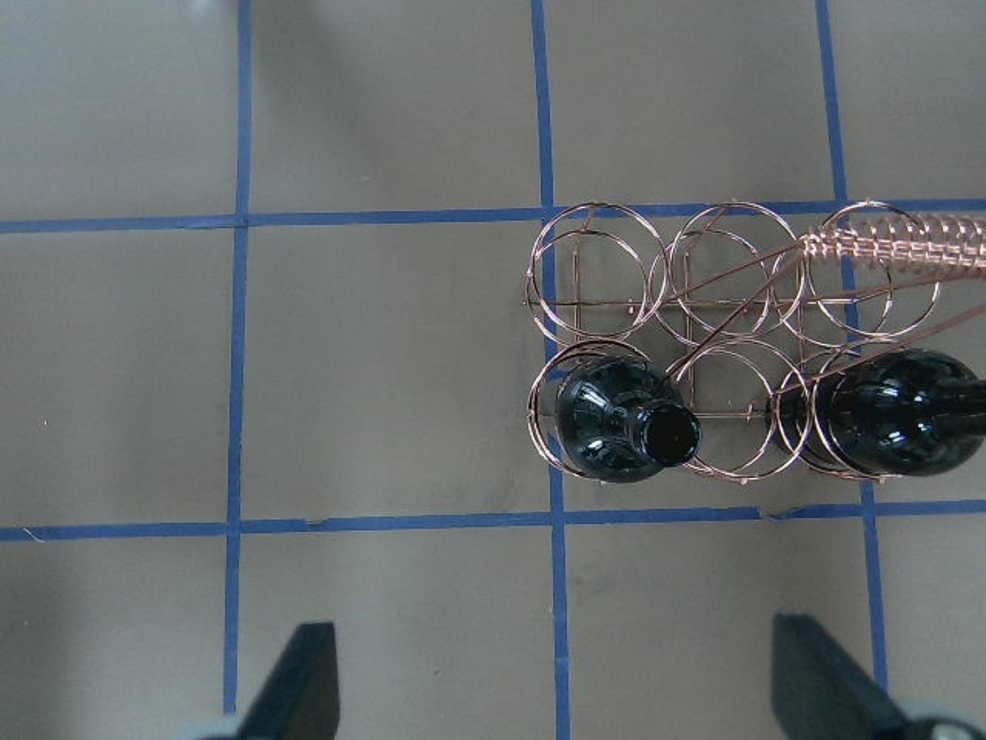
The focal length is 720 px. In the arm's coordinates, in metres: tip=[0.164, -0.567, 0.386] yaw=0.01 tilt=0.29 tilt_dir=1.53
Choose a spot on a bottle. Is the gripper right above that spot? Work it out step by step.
Bottle: at (601, 400)
Going straight down, the gripper lands at: (508, 536)
Error right in the image ≈ 0.047 m
Error up in the image ≈ 0.079 m
Image right, in the arm's axes = (cos(yaw), sin(yaw)) = (cos(0.01), sin(0.01)) = (1.000, 0.010)
Image up, in the arm's axes = (-sin(yaw), cos(yaw)) = (-0.010, 1.000)
Move = error right · image right + error up · image up = 0.047 · (1.000, 0.010) + 0.079 · (-0.010, 1.000) = (0.046, 0.079) m
Goal = tip + move = (0.164, -0.567) + (0.046, 0.079) = (0.210, -0.488) m
Length of the move = √(0.046² + 0.079²) = 0.091 m
Lined up (within 0.02 m)? 0.091 ≥ 0.02, so no
